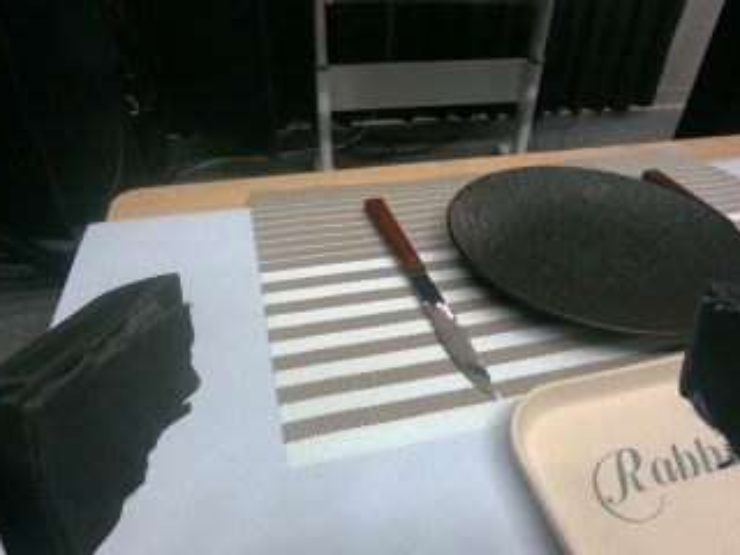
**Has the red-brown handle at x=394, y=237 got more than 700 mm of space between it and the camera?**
nope

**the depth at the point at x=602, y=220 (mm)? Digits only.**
378

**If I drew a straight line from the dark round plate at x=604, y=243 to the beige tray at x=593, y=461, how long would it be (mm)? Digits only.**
185

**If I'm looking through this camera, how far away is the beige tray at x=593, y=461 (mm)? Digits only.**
221

